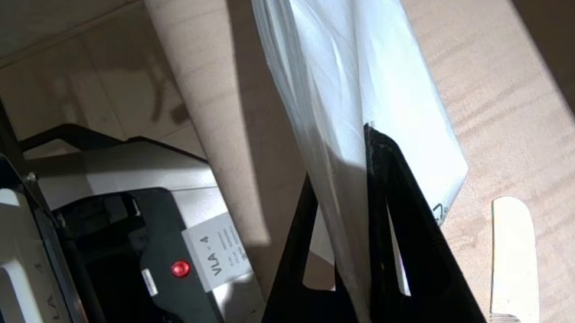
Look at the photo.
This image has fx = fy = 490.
Prompt: Identify the one closer to the camera: the slim white plastic comb seen at 516,281 or the spot at pixel 204,22. Reply in plain English.
Response: In the depth comparison of the slim white plastic comb seen at 516,281 and the spot at pixel 204,22, the closer one is the slim white plastic comb seen at 516,281.

Prompt: Who is nearer to the camera, the spot at pixel 148,185 or the spot at pixel 236,75? Reply in plain English.
Response: Out of the spot at pixel 148,185 and the spot at pixel 236,75, closest to the camera is the spot at pixel 236,75.

Prompt: What is the distance between the camera and the spot at pixel 557,106? (in inches) Reply in plain English.
Response: Looking through the camera, the spot at pixel 557,106 is about 11.3 inches away.

Prompt: Looking at this photo, would you say the spot at pixel 195,235 is nearer to the camera than the spot at pixel 122,43? Return a boolean.
Response: true

